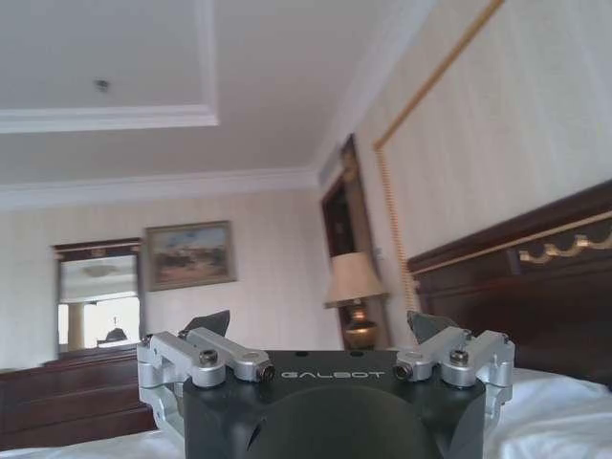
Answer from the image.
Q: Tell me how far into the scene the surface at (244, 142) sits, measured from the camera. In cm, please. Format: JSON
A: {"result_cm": 324.6}
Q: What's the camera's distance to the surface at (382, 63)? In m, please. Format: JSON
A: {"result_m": 2.270}
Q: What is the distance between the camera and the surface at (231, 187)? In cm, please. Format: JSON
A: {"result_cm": 380.9}
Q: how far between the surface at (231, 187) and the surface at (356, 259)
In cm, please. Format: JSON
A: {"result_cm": 185.8}
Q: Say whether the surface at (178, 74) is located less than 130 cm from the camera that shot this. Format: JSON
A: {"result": false}
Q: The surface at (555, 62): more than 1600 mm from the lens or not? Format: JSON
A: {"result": false}
